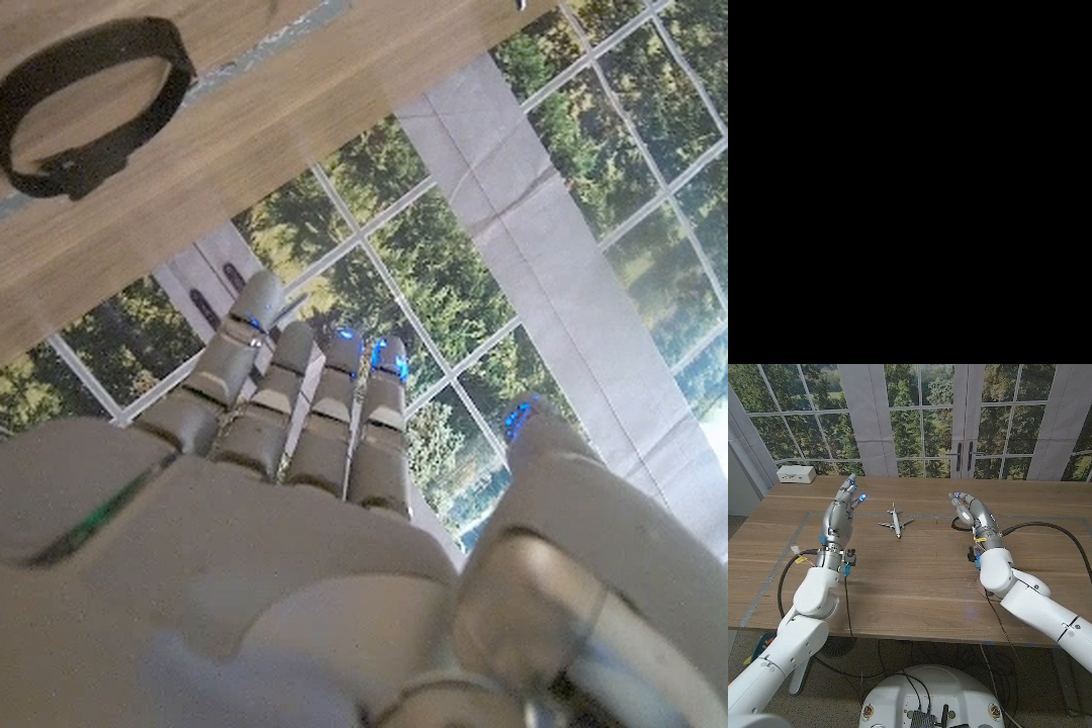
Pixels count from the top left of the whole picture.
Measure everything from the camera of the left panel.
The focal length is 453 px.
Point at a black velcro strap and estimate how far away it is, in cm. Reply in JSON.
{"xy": [94, 102], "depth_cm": 20.4}
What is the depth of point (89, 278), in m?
0.387
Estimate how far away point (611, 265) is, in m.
0.604
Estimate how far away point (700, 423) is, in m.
0.647
